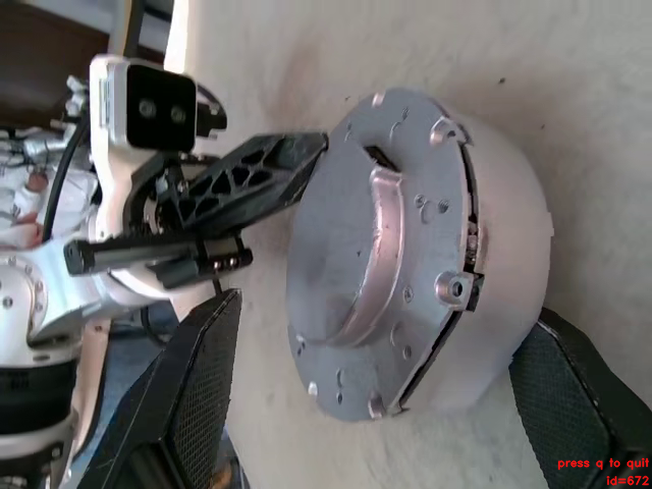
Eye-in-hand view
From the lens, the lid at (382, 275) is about 0.09 meters away.
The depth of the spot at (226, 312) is 0.09 meters.
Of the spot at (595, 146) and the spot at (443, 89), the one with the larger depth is the spot at (443, 89).
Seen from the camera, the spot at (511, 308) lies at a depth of 0.08 meters.
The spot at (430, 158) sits 0.08 meters from the camera.
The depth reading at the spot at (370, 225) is 0.09 meters.
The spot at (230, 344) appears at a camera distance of 0.09 meters.
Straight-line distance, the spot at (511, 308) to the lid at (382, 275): 0.03 meters.
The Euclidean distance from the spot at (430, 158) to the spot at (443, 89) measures 0.06 meters.
